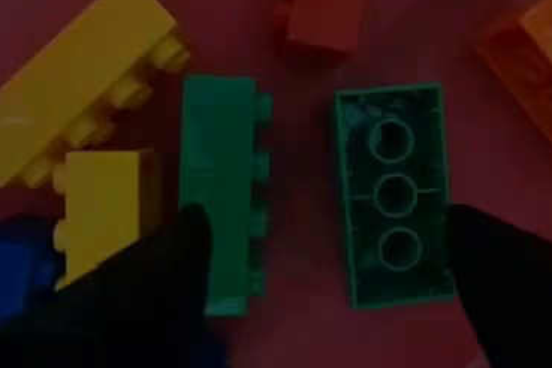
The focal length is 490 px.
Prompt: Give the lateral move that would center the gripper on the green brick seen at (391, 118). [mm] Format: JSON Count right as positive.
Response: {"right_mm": 19}

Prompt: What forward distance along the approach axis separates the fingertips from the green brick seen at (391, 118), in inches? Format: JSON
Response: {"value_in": 1.5}

